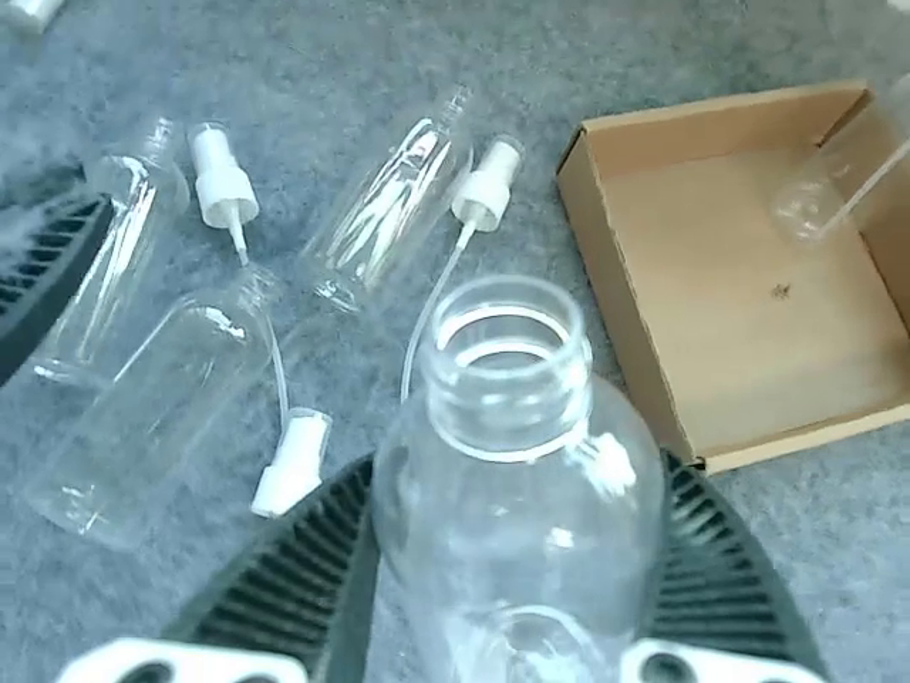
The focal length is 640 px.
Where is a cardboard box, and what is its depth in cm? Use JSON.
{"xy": [710, 298], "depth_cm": 30.1}
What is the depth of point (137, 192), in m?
0.272
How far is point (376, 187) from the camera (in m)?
0.298
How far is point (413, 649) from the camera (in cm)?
23.8
